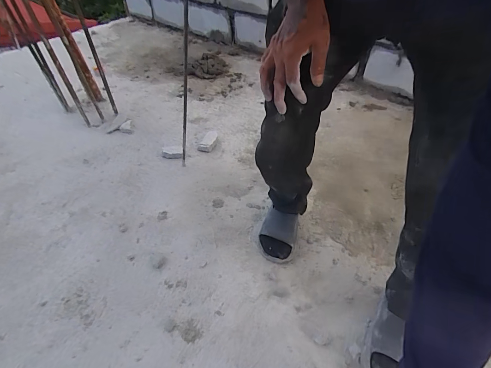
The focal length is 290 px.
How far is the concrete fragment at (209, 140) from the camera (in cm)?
118.7
